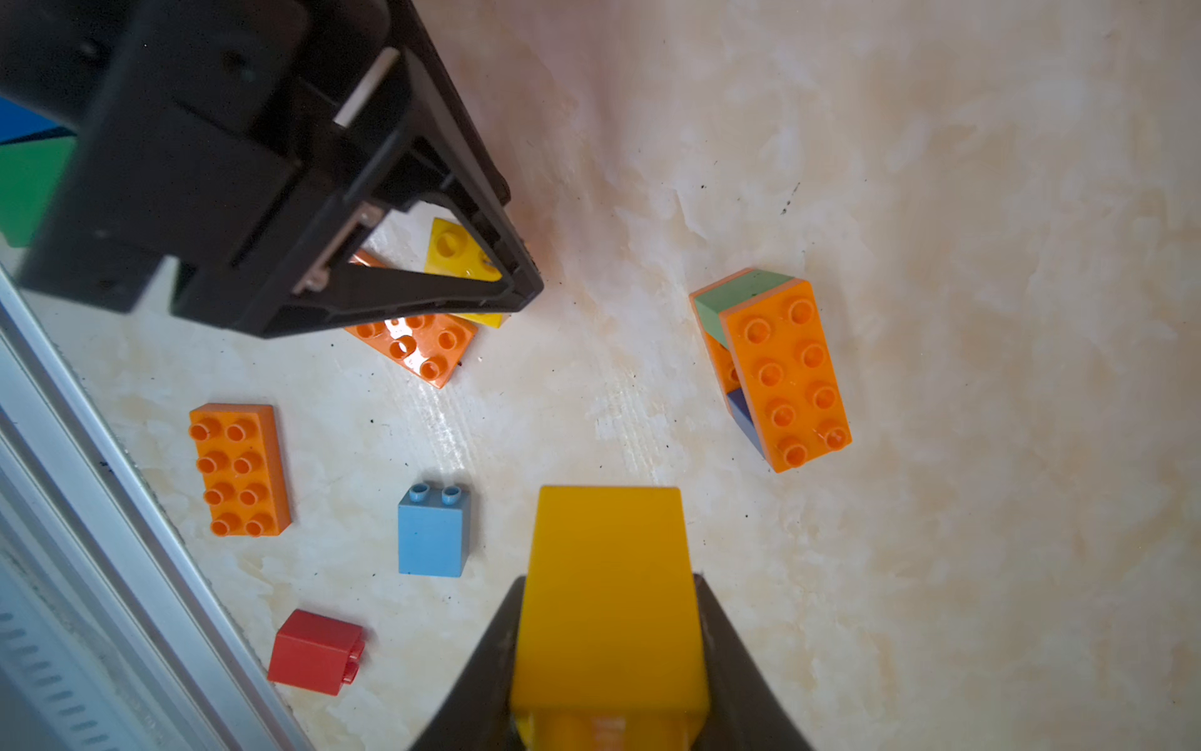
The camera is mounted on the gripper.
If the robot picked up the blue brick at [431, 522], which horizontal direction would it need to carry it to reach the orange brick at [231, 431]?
Left
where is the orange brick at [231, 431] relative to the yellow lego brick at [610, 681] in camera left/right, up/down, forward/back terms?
Left: 17.8 cm, up: 1.6 cm, forward: 13.4 cm
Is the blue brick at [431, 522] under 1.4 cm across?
No
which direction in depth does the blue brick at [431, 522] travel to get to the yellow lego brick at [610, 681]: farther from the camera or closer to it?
Closer
